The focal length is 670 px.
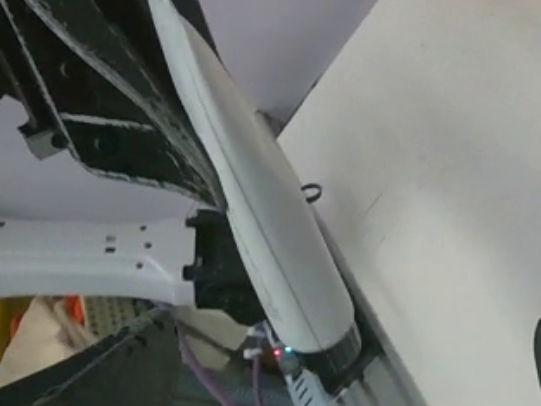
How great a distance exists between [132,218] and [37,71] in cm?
66.9

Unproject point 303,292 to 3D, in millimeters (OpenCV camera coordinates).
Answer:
(12, 31, 233)

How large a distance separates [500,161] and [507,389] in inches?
7.24

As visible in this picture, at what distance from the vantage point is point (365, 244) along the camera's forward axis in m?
0.624

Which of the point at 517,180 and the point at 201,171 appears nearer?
the point at 201,171

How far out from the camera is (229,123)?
0.215 meters

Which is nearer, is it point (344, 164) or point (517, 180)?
point (517, 180)

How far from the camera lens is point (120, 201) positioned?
2.923ft

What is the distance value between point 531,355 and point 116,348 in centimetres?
39.8

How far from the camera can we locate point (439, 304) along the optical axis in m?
0.528

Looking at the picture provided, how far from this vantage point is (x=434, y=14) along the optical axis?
2.153ft

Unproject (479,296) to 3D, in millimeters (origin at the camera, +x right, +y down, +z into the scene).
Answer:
(161, 72, 499)

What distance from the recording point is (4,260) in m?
0.543

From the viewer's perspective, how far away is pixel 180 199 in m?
0.917

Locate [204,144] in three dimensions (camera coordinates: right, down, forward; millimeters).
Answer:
(-20, -18, 219)

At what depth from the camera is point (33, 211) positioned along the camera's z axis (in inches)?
34.24

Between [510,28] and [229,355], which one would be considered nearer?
[510,28]

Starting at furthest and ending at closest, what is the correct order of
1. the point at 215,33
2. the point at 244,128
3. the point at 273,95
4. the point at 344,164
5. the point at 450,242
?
the point at 273,95 → the point at 215,33 → the point at 344,164 → the point at 450,242 → the point at 244,128

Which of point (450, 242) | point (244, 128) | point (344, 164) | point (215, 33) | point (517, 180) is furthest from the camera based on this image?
point (215, 33)

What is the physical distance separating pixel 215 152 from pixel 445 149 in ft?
1.329

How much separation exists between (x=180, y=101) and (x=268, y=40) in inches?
24.73

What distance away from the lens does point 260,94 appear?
869 mm

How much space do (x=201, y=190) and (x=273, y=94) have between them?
0.660 metres
